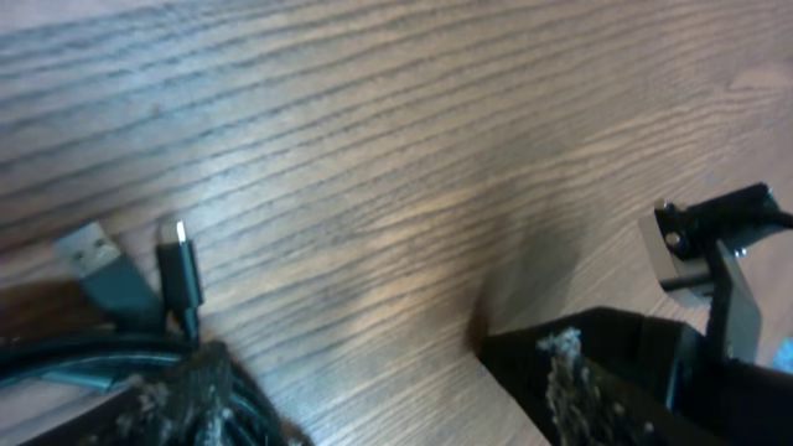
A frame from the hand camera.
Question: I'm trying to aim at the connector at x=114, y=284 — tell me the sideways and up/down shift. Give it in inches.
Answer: 3.4 inches left, 0.1 inches up

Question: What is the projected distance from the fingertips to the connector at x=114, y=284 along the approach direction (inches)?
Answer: 1.2 inches

